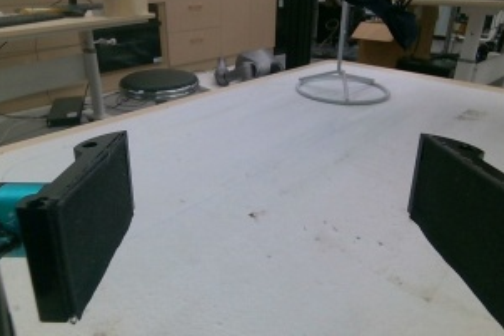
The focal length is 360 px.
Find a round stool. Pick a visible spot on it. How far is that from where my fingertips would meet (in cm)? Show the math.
Where the fingertips would meet: at (266, 159), depth ≈ 11.4 cm
Round stool: at (157, 84), depth ≈ 139.0 cm
Ahead = object depth - fingertip depth = 139.0 - 11.4 = 127.6 cm
Right of the fingertips ≈ -30.8 cm
Down from the fingertips ≈ -20.2 cm
Total distance = sqrt(ahead^2 + right^2 + down^2) = sqrt(127.6^2 + (-30.8)^2 + (-20.2)^2) = 132.8 cm
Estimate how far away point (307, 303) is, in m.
0.195
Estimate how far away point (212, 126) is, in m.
0.428
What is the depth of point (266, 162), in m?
0.343
